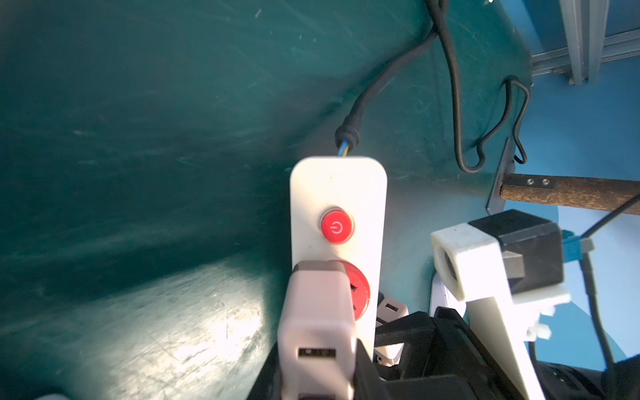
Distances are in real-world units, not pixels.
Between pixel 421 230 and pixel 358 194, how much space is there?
0.606 feet

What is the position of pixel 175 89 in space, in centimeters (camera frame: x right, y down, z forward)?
(-5.4, -4.6, 8.5)

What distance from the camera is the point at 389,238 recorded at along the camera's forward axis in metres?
0.21

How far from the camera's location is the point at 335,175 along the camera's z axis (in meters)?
0.09

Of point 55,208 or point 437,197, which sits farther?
point 437,197

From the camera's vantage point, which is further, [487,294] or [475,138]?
[475,138]

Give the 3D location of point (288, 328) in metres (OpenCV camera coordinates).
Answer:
(-0.008, 0.030, 0.066)

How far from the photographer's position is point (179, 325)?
0.340 ft

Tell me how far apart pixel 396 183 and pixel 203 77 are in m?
0.16

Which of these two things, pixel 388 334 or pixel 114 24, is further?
pixel 388 334

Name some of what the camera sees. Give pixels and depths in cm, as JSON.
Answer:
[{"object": "pink charger", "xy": [317, 312], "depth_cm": 6.9}]

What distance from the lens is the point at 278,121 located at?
0.12 metres

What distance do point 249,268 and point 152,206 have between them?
0.173 ft

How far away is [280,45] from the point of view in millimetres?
107

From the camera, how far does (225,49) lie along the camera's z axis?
9.3 cm

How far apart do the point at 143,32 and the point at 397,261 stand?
0.23 meters

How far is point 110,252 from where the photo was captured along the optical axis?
83mm

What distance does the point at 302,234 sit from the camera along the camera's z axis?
0.10 m
